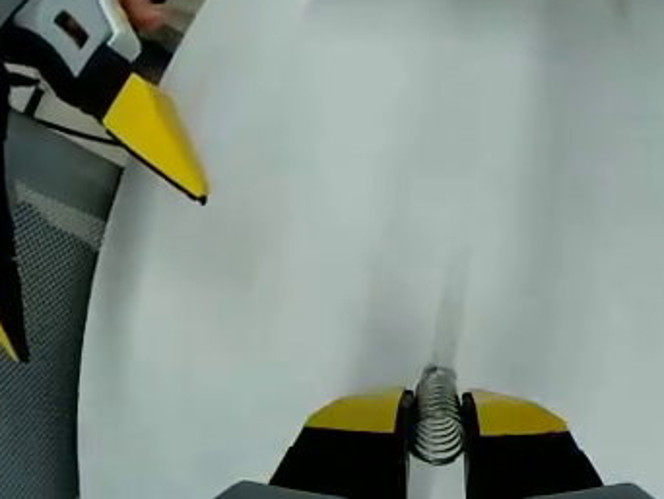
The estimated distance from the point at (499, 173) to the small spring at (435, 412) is 0.145 meters.
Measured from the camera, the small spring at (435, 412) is 0.110 meters away.
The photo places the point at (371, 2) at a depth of 0.256 meters.
